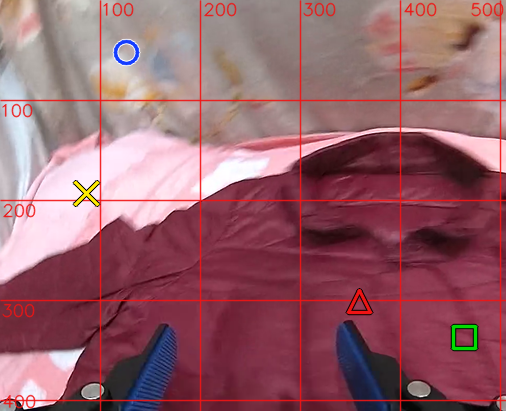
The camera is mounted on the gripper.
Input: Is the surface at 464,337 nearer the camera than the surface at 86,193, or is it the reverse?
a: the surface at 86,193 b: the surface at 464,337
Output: b
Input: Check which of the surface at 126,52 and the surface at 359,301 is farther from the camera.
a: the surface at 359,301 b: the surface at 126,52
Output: b
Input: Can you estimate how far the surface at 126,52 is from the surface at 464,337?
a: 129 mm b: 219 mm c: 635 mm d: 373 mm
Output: c
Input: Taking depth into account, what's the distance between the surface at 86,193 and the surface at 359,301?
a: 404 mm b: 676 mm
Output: a
